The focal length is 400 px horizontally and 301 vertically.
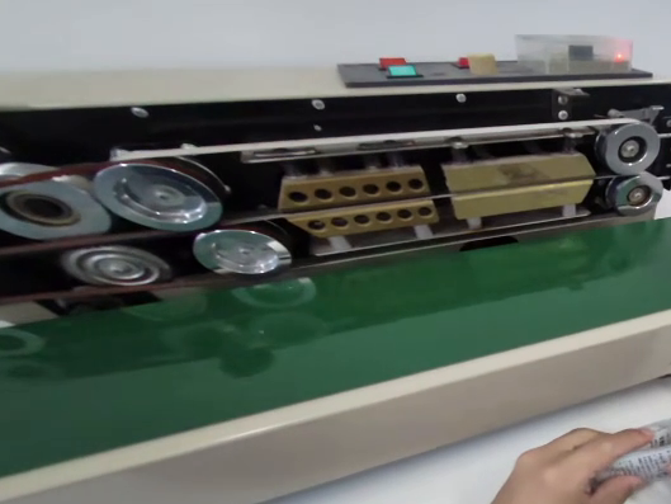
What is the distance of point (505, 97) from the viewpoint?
0.313 m

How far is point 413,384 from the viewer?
20.6 cm

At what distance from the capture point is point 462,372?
20.3cm

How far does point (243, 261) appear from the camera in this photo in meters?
0.352

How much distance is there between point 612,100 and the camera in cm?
30.7

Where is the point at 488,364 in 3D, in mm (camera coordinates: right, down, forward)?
(63, 72, 203)

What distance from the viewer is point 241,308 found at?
383 millimetres

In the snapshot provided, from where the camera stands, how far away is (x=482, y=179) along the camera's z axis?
1.007 ft

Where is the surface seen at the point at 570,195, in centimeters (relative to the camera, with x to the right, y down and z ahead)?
(16.4, -7.2, 31.2)

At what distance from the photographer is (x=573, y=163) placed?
0.294m

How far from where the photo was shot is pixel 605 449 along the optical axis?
0.175 m

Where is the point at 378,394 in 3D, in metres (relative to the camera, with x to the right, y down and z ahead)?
(0.011, 0.087, 0.208)
